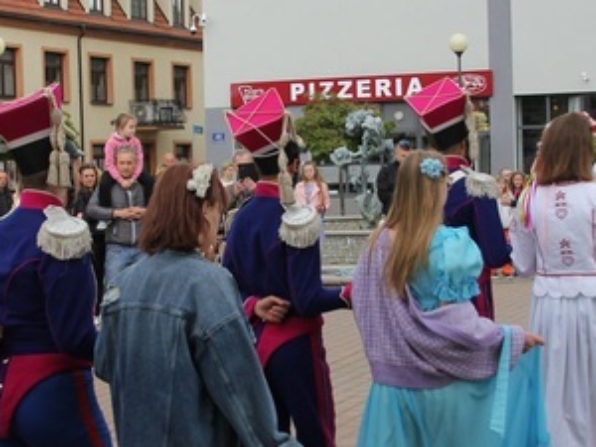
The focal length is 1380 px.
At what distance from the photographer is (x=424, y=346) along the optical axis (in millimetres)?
5205

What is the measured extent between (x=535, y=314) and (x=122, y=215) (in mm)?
6420

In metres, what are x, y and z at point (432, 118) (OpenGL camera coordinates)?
(0.67, 0.52, -6.91)

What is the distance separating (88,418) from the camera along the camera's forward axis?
4573mm

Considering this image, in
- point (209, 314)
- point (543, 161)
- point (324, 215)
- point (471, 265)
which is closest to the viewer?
point (209, 314)

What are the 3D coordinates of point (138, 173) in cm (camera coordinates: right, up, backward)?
(-155, 48, -1331)

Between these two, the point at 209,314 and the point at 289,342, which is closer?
the point at 209,314

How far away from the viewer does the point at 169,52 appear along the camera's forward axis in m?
55.9

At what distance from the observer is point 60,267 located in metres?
4.45

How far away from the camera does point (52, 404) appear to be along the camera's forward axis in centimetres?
448

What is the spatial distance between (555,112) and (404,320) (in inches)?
1327

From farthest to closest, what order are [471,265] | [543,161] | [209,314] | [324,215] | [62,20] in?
[62,20]
[324,215]
[543,161]
[471,265]
[209,314]

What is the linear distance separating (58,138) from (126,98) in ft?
161

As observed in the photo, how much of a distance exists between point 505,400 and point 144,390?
1.81m

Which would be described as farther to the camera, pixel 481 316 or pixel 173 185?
pixel 481 316

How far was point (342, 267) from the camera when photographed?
20.4m

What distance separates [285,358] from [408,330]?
0.75 meters

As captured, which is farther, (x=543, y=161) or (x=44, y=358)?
(x=543, y=161)

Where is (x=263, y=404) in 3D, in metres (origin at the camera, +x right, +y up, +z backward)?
(-0.10, -0.52, -3.96)

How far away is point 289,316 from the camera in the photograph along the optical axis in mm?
5779

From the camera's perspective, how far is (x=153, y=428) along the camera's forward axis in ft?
13.0

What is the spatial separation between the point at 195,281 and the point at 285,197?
6.62 feet

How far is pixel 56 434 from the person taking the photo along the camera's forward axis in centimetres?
449
